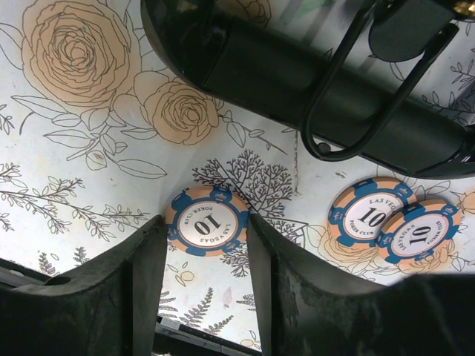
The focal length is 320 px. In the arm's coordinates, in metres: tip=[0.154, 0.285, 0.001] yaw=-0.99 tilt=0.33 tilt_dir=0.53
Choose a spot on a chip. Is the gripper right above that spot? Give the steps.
Chip: at (208, 211)
Spot straight below the gripper: (206, 220)
Offset right in the picture ≈ 0.001 m
Offset up in the picture ≈ 0.005 m
Picture right, in the arm's axes = (cos(yaw), sin(yaw)) = (cos(-0.99), sin(-0.99)) = (0.549, -0.836)
Picture up, in the arm's axes = (-sin(yaw), cos(yaw)) = (0.836, 0.549)
Move = offset right × picture right + offset up × picture up = 0.001 × (0.549, -0.836) + 0.005 × (0.836, 0.549) = (0.005, 0.002) m
Goal = tip + move = (0.154, 0.285) + (0.005, 0.002) = (0.159, 0.287) m
Distance to move = √(0.005² + 0.002²) = 0.005 m
Lined up (within 0.02 m)? 0.005 < 0.02, so yes
